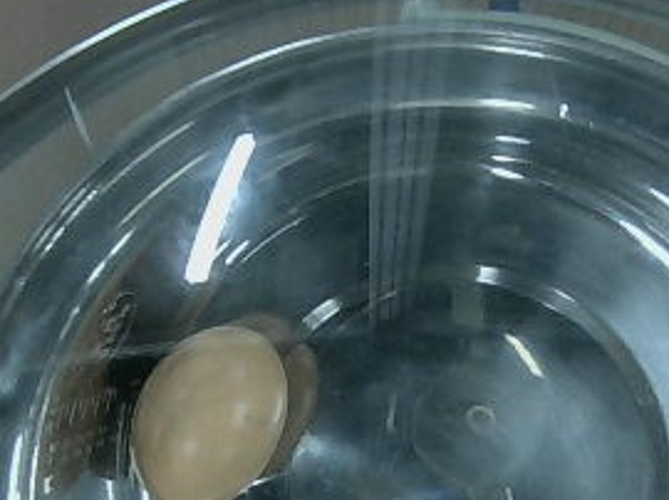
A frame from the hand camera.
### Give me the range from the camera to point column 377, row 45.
24.9 cm

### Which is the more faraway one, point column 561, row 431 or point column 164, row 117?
Point column 561, row 431

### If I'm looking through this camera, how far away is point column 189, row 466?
32.1 cm

